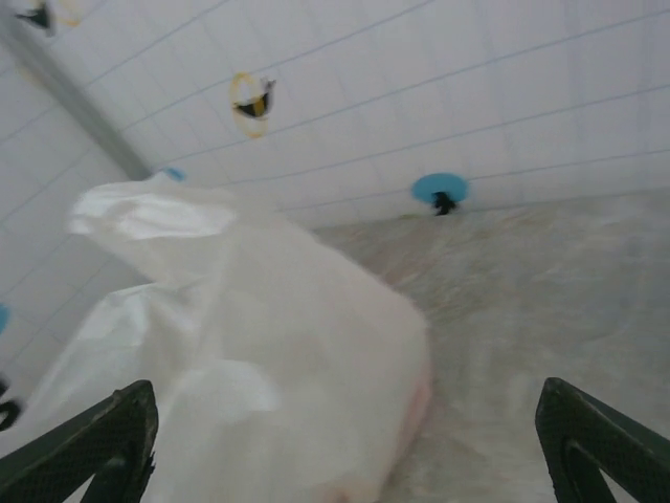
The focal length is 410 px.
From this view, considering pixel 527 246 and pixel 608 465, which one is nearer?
pixel 608 465

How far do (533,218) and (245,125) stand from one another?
449 mm

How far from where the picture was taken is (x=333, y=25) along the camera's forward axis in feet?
1.60

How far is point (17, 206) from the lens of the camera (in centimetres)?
65.9

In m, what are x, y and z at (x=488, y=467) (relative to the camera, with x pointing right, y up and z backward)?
(0.129, -0.186, -0.350)

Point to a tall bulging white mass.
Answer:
(252, 357)

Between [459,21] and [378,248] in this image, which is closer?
[459,21]

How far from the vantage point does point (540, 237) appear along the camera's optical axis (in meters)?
0.50

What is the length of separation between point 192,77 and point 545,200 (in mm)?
545

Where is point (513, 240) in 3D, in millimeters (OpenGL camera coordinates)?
(220, 15, -515)

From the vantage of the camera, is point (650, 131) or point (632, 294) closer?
point (632, 294)

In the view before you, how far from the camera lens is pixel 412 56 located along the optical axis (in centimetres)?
48.0

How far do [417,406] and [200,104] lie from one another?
55.2 centimetres

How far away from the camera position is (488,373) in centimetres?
40.9

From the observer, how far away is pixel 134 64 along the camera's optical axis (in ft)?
2.10

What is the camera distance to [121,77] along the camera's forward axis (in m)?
0.67

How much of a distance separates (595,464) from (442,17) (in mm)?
472

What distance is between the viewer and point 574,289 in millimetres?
430
